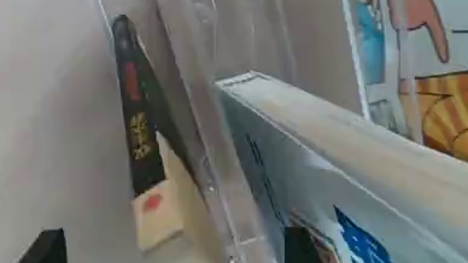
Q1. Pick whichever of the larger cartoon-covered book seen at (457, 23) and the rack seen at (203, 23) is closer to the fingertips.
A1. the larger cartoon-covered book

